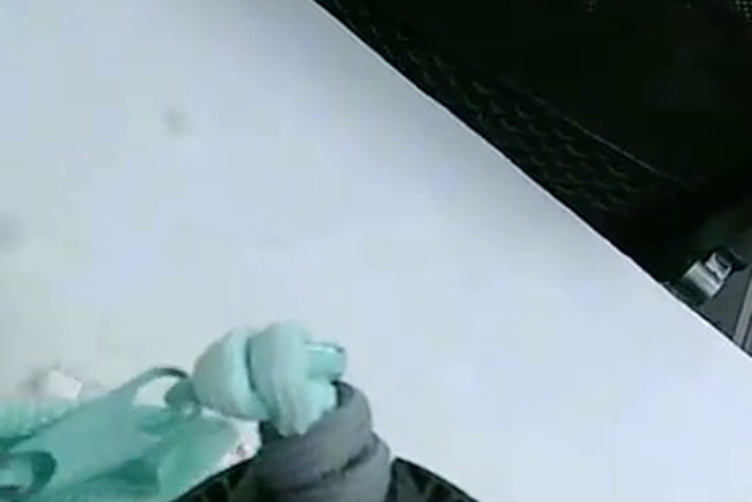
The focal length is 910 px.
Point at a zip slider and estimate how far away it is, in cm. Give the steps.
Position in the image: (89, 446)
Endpoints: (52, 423), (78, 485)
Span in pixels = √((78 − 52)² + (485 − 423)²) = 67 px
True span ≈ 1.2 cm
Distance = focal length × true span / span in pixels = 910 × 1.2 / 67 = 16.3 cm
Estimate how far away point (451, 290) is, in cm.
42.2
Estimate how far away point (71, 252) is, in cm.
34.9
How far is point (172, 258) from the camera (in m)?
0.366
